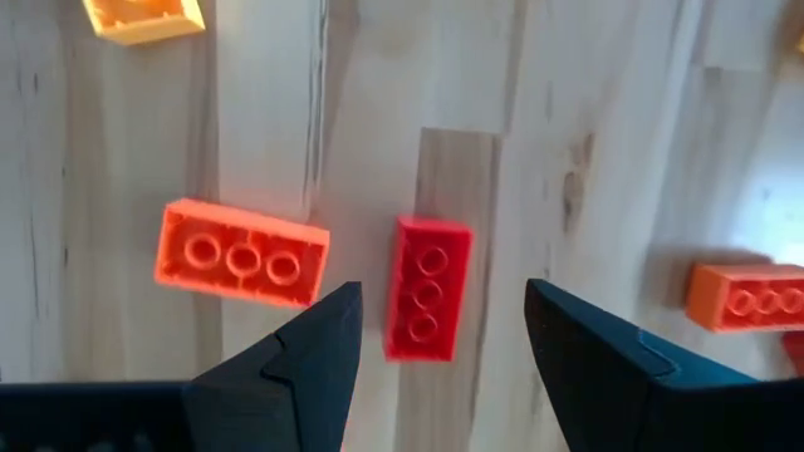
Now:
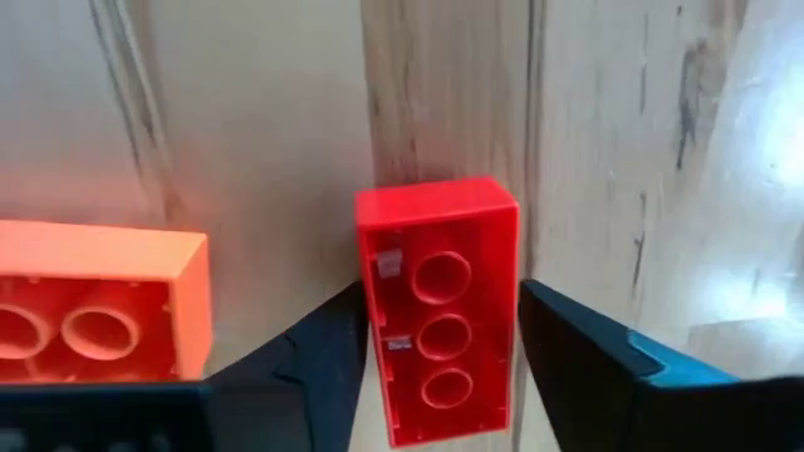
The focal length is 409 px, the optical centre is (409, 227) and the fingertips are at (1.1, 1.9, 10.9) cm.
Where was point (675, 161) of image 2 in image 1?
[563, 228]
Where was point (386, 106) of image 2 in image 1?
[424, 180]
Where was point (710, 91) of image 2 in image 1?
[578, 194]
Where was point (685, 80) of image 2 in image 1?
[565, 187]
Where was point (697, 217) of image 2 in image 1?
[577, 262]
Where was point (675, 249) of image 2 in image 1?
[566, 279]
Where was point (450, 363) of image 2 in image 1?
[427, 311]
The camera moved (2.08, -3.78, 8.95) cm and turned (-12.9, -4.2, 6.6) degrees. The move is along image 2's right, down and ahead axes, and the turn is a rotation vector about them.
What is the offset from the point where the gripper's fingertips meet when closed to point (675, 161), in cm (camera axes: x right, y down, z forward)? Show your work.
In image 1: (563, 228)
Lens distortion: small
With the camera's turn undone = (563, 228) rotated by (12.9, 4.2, -6.6) degrees = (597, 112)
Disparity in x = 597 − 675 = -78 px
Pixels from centre = 597 − 409 = 188 px
Depth = (focal length × move right − pixels from centre × move ahead) / disparity = (409 × 2.08 − 188 × 8.95) / (-78) = (850.72 − 1682.6) / (-78) = -831.88 / (-78) = 10.7 cm
Right of the camera = (x − centre x) × depth / focal length = (675 − 409) × 10.7 / 409 = 7.0 cm
Down from the camera = (y − centre y) × depth / focal length = (161 − 227) × 10.7 / 409 = -1.7 cm
From the fingertips = (right, down, depth) − fingertips = (7.0, -1.7, 10.7) − (1.1, 1.9, 10.9) = (5.9, -3.6, -0.2) cm
Between the fingers? no
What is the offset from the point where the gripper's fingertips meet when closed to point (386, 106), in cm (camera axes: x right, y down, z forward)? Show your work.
In image 1: (424, 180)
Lens distortion: small
With the camera's turn undone = (424, 180) rotated by (12.9, 4.2, -6.6) degrees = (444, 79)
Disparity in x = 444 − 386 = 58 px
Pixels from centre = 444 − 409 = 35 px
Depth = (focal length × move right − pixels from centre × move ahead) / disparity = (409 × 2.08 − 35 × 8.95) / 58 = (850.72 − 313.25) / 58 = 537.47 / 58 = 9.3 cm
Right of the camera = (x − centre x) × depth / focal length = (386 − 409) × 9.3 / 409 = -0.5 cm
Down from the camera = (y − centre y) × depth / focal length = (106 − 227) × 9.3 / 409 = -2.8 cm
From the fingertips = (right, down, depth) − fingertips = (-0.5, -2.8, 9.3) − (1.1, 1.9, 10.9) = (-1.6, -4.7, -1.6) cm
Between the fingers? no
